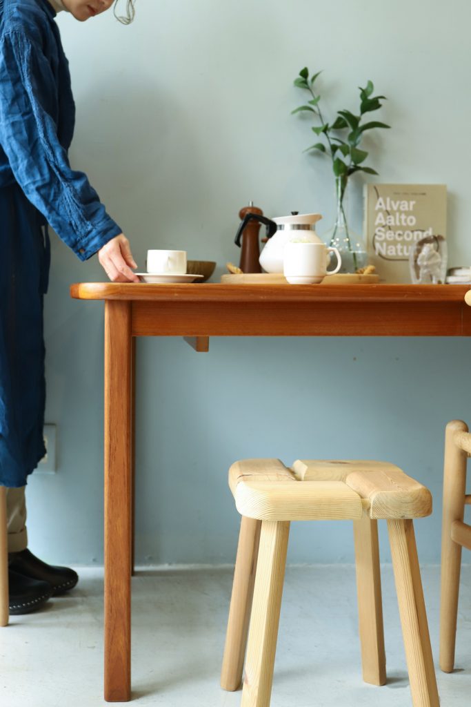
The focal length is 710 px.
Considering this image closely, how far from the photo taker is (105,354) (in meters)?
1.20

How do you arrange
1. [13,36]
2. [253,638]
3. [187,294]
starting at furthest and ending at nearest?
[13,36] > [187,294] > [253,638]

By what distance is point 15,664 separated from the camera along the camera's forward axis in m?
1.35

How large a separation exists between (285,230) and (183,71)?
22.4 inches

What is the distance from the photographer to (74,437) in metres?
1.88

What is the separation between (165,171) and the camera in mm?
1853

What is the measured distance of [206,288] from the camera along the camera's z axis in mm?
1150

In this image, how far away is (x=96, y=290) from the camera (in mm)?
1159

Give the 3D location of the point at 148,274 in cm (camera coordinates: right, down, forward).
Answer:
(-15, -14, 124)

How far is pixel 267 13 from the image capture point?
6.02ft

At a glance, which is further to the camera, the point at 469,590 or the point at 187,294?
the point at 469,590

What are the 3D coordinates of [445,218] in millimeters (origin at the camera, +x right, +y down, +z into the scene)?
(557, -357, 1890)

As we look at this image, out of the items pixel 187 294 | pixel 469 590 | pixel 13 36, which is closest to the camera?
pixel 187 294

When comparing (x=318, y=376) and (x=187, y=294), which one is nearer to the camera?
(x=187, y=294)

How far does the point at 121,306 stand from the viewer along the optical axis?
1.19 metres

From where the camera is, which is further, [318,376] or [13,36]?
[318,376]

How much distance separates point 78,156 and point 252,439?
2.84ft

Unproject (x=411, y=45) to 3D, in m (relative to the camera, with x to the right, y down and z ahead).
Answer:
(0.46, -0.81, 1.87)

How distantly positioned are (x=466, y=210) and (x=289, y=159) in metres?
0.49

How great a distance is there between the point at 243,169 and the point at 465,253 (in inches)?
25.0

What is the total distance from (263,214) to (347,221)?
8.7 inches

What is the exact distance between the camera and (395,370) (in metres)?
1.92

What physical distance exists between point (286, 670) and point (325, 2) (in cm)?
159
